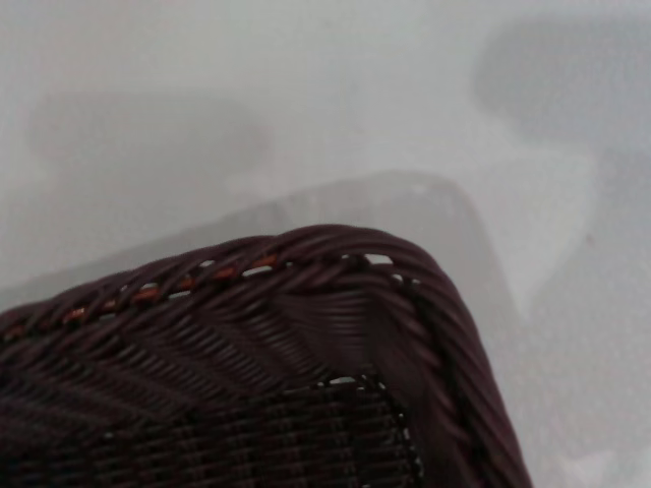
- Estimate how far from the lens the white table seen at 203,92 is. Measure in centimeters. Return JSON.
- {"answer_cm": 27.5}
